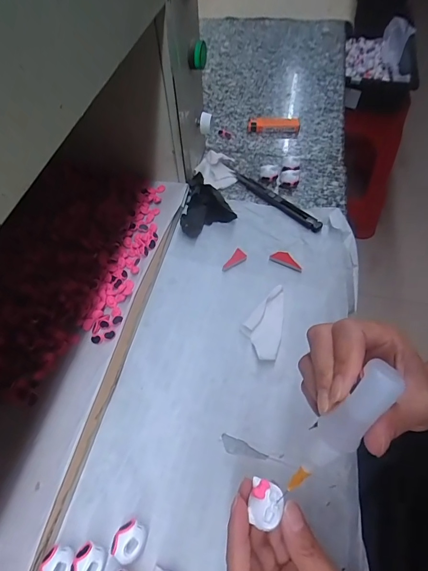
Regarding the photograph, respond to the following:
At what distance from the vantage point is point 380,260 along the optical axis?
1.640 m

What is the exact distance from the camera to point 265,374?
339 millimetres

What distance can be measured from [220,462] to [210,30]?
823 millimetres

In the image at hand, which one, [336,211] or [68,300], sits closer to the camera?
[68,300]

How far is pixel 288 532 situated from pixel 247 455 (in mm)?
92

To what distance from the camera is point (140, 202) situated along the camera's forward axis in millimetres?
440

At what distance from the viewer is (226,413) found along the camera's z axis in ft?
1.041

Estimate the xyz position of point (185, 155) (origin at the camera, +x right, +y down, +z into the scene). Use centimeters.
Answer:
(-3.6, -16.2, 44.5)

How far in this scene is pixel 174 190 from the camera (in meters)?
0.459

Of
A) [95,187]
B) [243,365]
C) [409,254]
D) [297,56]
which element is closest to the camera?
[243,365]

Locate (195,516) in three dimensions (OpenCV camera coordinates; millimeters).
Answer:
(-15, 179, 277)

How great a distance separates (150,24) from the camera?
12.57 inches

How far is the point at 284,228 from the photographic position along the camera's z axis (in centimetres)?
44.2

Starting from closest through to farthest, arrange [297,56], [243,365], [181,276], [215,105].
[243,365] < [181,276] < [215,105] < [297,56]

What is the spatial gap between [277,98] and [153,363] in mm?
514

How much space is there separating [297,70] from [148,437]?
0.696 meters

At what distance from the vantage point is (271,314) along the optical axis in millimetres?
369

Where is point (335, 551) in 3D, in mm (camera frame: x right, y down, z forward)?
(89, 195, 263)

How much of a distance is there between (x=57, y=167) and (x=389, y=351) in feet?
1.358

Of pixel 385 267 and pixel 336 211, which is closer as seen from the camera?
pixel 336 211

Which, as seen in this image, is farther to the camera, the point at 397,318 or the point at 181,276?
the point at 397,318

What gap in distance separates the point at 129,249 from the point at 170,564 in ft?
0.944

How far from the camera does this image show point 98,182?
1.475 feet
